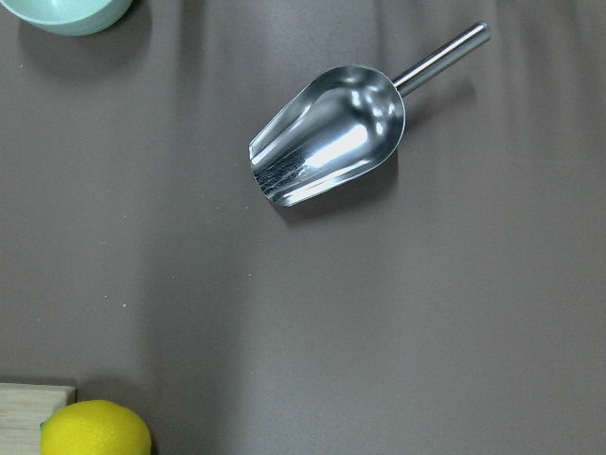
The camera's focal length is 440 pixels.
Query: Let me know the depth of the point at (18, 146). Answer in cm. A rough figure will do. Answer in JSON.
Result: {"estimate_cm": 42}
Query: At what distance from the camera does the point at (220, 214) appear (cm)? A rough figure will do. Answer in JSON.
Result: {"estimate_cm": 41}
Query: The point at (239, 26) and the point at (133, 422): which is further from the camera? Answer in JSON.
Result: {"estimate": "point at (239, 26)"}
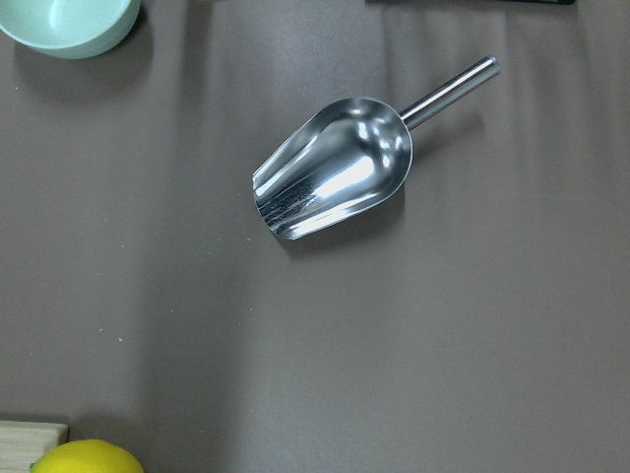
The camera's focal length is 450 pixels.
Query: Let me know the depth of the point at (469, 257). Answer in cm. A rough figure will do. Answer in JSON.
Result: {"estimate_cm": 41}
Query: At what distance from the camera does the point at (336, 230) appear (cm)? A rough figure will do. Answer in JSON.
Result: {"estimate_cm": 42}
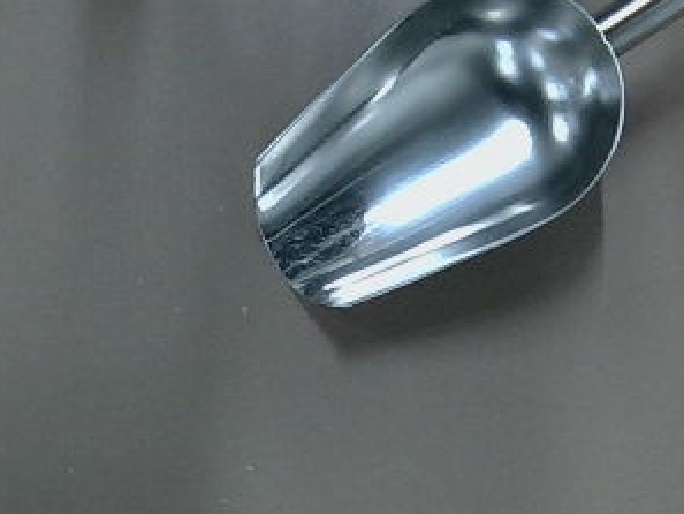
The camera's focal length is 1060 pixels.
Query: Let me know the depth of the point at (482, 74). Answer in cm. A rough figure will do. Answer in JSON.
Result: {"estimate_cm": 41}
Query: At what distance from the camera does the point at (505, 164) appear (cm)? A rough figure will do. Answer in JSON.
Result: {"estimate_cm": 41}
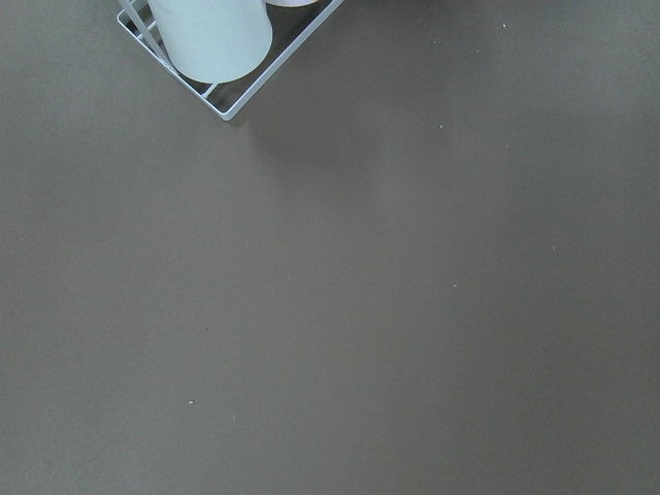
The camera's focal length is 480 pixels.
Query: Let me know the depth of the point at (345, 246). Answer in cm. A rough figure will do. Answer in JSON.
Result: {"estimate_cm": 42}
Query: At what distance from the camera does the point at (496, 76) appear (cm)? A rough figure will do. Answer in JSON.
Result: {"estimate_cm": 43}
